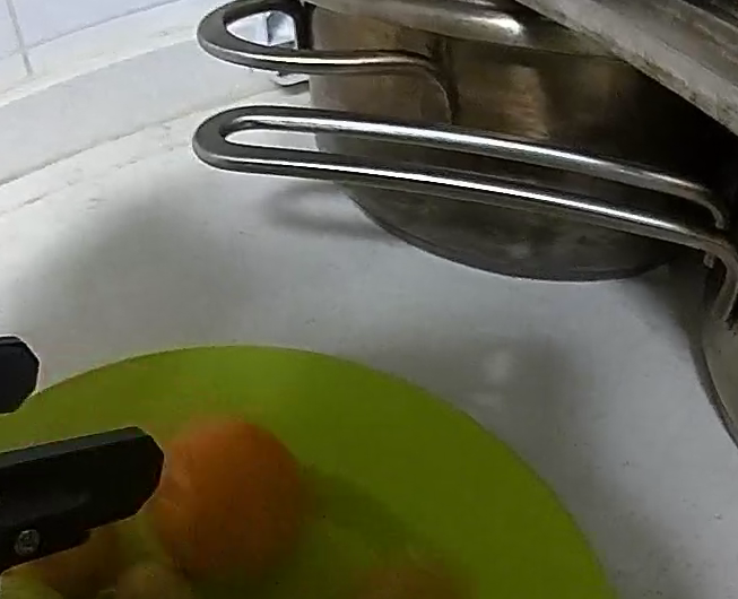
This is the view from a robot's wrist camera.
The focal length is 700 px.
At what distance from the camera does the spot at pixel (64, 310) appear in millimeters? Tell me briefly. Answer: The depth is 258 millimetres.
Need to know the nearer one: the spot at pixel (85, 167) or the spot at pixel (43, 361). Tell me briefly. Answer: The spot at pixel (43, 361) is nearer.
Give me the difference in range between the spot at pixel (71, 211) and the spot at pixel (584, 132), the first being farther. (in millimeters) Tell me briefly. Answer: The spot at pixel (71, 211) is farther by 99 millimetres.
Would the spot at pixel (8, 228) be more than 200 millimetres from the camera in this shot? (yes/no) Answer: Yes.
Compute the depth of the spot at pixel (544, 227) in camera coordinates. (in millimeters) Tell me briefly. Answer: 238 millimetres from the camera.
